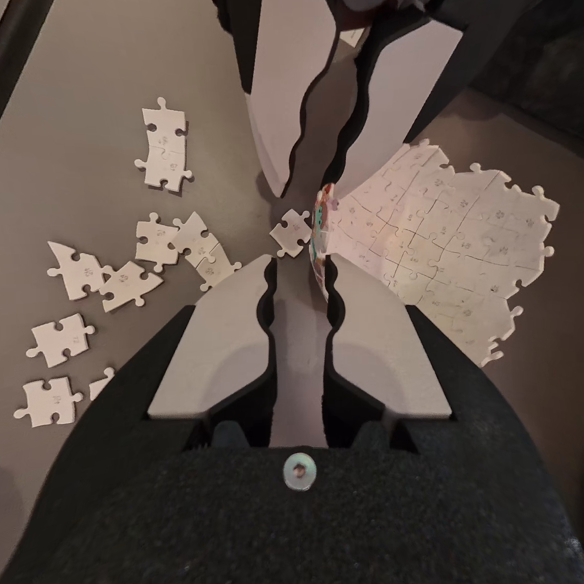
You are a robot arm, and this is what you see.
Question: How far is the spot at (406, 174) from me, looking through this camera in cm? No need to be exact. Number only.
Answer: 17

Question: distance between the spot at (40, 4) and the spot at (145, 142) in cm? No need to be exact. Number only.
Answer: 11

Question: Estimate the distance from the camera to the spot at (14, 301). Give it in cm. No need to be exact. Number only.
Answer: 19

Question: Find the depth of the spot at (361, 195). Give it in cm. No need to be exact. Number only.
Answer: 18

